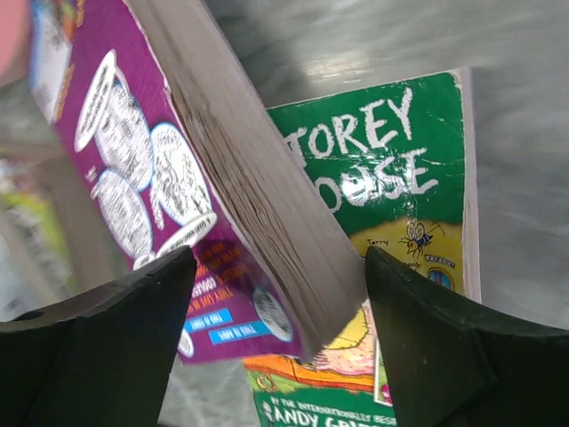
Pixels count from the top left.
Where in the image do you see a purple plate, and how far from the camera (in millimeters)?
I don't see any purple plate in this image.

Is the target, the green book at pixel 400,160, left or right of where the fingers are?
The green book at pixel 400,160 is positioned to the gripper's right.

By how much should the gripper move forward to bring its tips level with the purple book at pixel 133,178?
The remaining forward travel before the fingers are even with the purple book at pixel 133,178 is 38 millimetres.

